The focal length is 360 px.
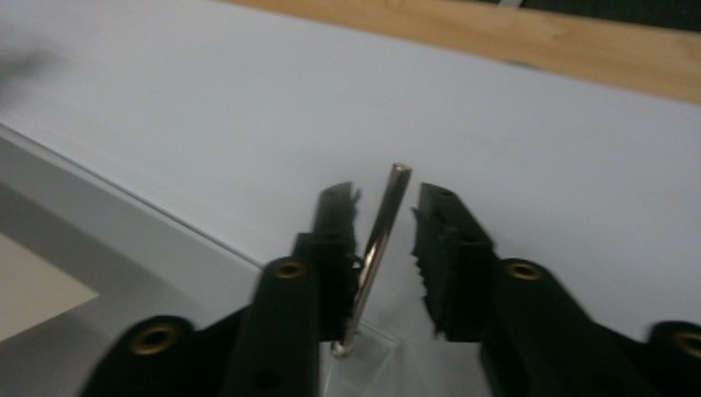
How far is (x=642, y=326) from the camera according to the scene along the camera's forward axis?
0.127m

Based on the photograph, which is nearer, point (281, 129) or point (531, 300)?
point (531, 300)

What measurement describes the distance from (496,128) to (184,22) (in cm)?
24.8

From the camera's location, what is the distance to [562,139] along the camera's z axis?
0.173 m

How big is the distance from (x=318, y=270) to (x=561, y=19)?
0.273 meters

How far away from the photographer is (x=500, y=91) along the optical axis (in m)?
0.195

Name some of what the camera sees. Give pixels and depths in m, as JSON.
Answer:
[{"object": "pale card", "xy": [32, 301], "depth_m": 0.163}]

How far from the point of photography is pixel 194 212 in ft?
0.588

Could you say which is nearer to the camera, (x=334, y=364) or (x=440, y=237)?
(x=440, y=237)

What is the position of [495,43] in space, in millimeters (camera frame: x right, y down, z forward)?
(101, -107, 246)

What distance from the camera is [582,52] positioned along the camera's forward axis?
23.1 cm

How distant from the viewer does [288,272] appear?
74 mm

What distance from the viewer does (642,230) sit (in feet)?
0.476

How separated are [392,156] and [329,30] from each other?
120 mm

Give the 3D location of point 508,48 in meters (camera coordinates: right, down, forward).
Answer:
(0.108, -0.102, 0.242)

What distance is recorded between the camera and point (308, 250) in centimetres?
7.9

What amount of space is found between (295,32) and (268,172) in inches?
4.80

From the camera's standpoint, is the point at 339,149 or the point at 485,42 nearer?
the point at 339,149
